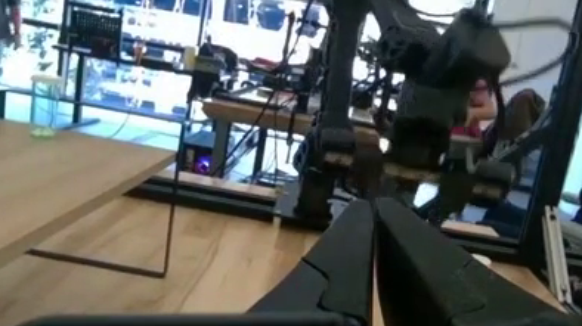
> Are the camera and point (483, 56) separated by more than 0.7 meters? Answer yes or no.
no
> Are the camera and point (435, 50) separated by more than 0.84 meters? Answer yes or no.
no
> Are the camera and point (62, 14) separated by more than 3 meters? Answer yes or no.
yes
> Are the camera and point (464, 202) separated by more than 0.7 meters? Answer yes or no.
no
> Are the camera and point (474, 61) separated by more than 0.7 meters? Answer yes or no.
no
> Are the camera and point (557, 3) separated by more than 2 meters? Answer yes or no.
yes
